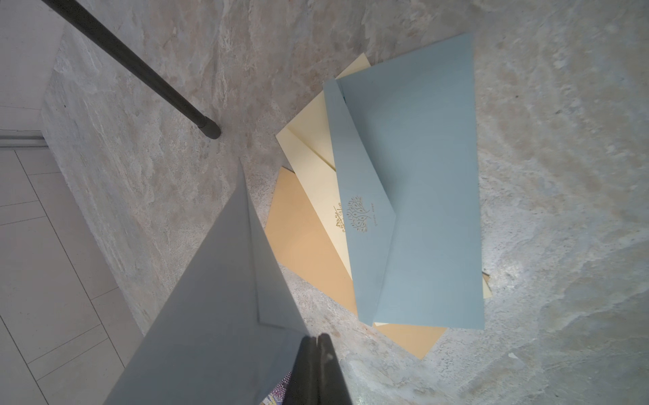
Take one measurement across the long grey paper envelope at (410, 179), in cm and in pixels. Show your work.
Actual size ≈ 22.9 cm
Opposite edges: (404, 54), (417, 325)
Size in the image = √((417 − 404)² + (325 − 54)²) = 271 px
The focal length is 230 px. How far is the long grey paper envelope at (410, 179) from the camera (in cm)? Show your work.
Distance = focal length × actual size / size in the image = 230 × 22.9 / 271 = 19.4 cm
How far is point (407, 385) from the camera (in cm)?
25.9
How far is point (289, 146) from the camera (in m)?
0.245
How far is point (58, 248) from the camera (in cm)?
53.7
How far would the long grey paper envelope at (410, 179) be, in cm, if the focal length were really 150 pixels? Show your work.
Distance = focal length × actual size / size in the image = 150 × 22.9 / 271 = 12.7 cm
